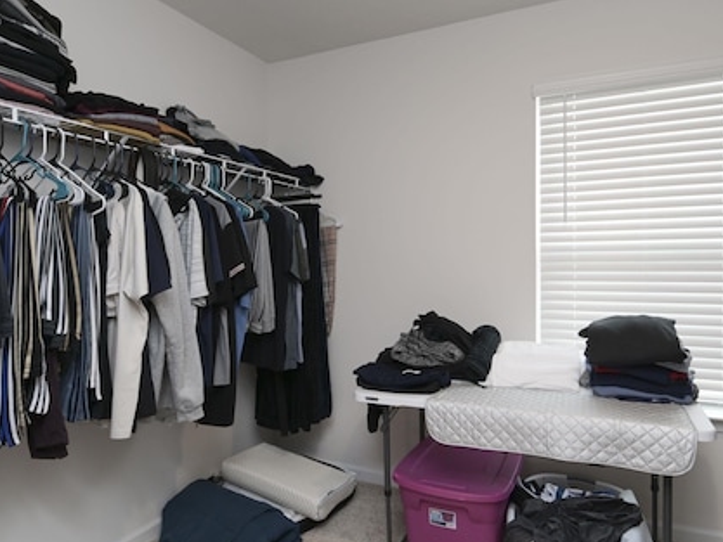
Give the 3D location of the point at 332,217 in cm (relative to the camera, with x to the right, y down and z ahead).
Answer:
(-17, -31, 305)

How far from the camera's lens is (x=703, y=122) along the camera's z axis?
7.67 ft

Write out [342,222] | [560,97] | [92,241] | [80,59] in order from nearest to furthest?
[92,241]
[80,59]
[560,97]
[342,222]

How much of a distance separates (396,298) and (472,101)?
1.08 meters

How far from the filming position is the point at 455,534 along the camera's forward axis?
205 centimetres

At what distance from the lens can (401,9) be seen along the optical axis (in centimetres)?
258

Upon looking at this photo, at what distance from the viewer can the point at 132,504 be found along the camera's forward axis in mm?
2254

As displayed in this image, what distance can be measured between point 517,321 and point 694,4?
1.54 meters

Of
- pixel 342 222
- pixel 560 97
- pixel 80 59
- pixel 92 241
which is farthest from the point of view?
pixel 342 222

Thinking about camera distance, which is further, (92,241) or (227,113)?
(227,113)

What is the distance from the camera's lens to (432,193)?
9.18 ft

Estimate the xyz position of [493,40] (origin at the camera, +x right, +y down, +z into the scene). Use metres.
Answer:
(0.64, -1.13, 2.66)

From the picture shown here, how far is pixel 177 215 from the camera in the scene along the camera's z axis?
1.98m

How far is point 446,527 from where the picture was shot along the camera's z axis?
2061 millimetres

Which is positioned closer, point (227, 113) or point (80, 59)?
point (80, 59)

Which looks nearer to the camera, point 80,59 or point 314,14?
point 80,59

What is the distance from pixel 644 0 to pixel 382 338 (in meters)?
1.99

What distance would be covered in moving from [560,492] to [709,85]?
1.82m

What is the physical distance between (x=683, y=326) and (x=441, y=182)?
4.23 ft

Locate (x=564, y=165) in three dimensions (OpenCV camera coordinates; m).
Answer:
(0.95, -0.50, 2.56)

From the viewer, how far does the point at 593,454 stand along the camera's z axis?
5.73ft

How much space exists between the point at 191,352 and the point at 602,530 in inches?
62.1

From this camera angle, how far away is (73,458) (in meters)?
2.01
